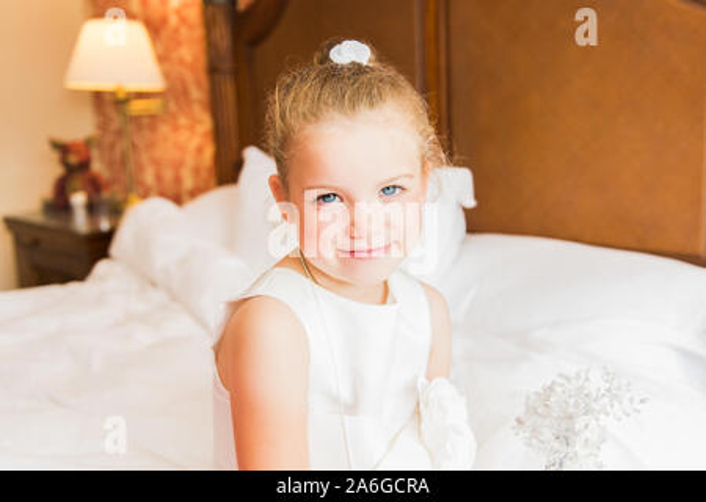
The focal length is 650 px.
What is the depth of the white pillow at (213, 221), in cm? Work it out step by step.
Edge pixels: (229, 184), (229, 250)
True size ≈ 19.4 cm
Apparent size = 250 - 184 = 66 px
Distance = focal length * true size / apparent size = 650 * 19.4 / 66 = 191.1 cm
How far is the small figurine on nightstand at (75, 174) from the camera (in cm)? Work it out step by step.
Edge pixels: (67, 140), (67, 209)
True size ≈ 27.9 cm
Apparent size = 209 - 140 = 69 px
Distance = focal length * true size / apparent size = 650 * 27.9 / 69 = 262.8 cm
